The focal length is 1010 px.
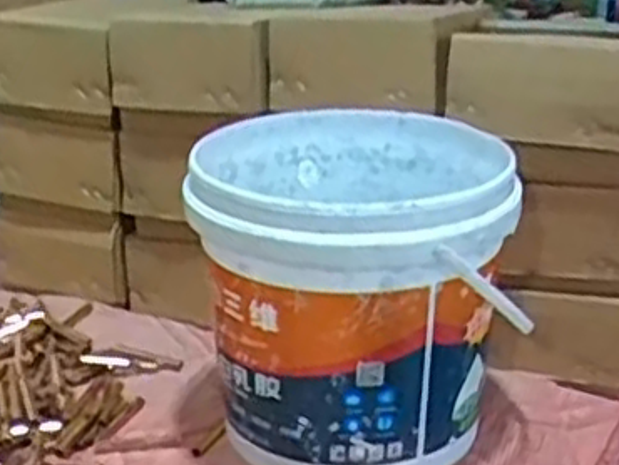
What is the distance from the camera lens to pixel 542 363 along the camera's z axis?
0.767 metres

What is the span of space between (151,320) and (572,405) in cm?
35.3

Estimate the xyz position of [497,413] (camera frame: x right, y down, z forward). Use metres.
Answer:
(0.135, 0.130, 0.715)

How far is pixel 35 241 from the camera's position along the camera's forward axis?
894 millimetres

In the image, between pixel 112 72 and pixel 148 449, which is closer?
pixel 148 449

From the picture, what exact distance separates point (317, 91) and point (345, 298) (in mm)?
230

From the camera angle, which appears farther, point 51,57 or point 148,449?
point 51,57

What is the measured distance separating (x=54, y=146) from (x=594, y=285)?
45.3cm

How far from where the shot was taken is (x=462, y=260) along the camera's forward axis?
1.889 ft

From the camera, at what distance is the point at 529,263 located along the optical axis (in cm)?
74.3

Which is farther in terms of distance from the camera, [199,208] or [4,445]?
[4,445]

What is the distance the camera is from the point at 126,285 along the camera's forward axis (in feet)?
2.890

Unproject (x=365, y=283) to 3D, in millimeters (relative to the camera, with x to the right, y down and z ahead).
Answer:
(32, 29, 575)

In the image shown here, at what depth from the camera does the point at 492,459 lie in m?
0.666

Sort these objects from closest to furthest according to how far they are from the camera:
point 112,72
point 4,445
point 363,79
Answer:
point 4,445
point 363,79
point 112,72

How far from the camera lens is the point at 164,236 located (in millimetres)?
844

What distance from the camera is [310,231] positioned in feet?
1.832

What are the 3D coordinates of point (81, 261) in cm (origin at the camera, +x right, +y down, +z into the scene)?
(-19.7, 2.6, 88.6)

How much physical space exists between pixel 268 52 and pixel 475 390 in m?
0.293

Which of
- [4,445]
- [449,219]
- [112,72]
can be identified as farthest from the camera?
[112,72]

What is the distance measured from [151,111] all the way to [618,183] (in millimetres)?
358

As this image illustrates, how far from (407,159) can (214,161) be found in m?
0.142

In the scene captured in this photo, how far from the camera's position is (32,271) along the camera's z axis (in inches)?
35.71
